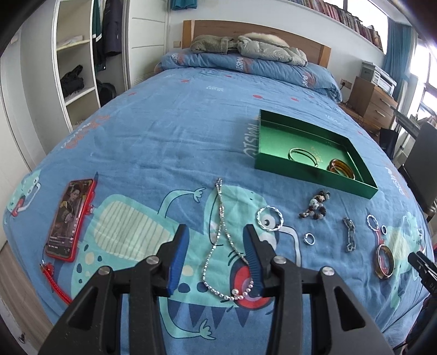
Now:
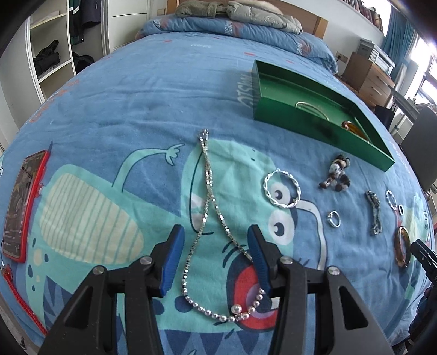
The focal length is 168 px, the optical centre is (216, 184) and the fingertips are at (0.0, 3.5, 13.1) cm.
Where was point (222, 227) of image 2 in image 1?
[228, 242]
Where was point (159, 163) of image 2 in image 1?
[189, 200]
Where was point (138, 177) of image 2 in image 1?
[175, 209]
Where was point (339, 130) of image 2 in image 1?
[323, 171]
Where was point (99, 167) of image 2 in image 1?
[146, 200]
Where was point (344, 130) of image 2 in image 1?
[327, 171]
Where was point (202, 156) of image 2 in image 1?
[217, 197]
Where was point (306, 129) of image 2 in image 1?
[294, 173]
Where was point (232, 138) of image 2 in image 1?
[237, 184]
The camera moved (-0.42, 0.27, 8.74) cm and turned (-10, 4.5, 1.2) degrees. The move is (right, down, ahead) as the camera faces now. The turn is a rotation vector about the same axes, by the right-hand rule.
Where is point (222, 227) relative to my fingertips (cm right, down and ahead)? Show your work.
Match in image 1: (228, 242)
Lens distortion: small
Without the rotation = (228, 242) rotated by (10, -4.5, -1.2) degrees = (215, 211)
Parallax in y = 211 - 227 = -16 px
Pixels from centre = 211 - 184 = 27 px
Depth = (focal length * move down - pixels from centre * move ahead) / parallax = (168 * 0.27 - 27 * 8.74) / (-16) = (45.36 - 235.98) / (-16) = -190.62 / (-16) = 11.9 cm
Right of the camera ≈ 0.4 cm
Down from the camera ≈ 3.2 cm
Offset = (right, down, depth) - fingertips = (0.4, 3.2, 11.9) - (0.0, 3.5, 13.1) = (0.4, -0.3, -1.2) cm
Between the fingers? yes
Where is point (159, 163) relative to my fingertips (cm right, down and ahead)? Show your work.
Match in image 1: (189, 200)
Lens distortion: too large to triangulate
Depth ≈ 15.0 cm
Right of the camera ≈ -5.3 cm
Down from the camera ≈ -2.0 cm
Offset = (right, down, depth) - fingertips = (-5.3, -2.0, 15.0) - (0.0, 3.5, 13.1) = (-5.3, -5.5, 1.9) cm
Between the fingers? no
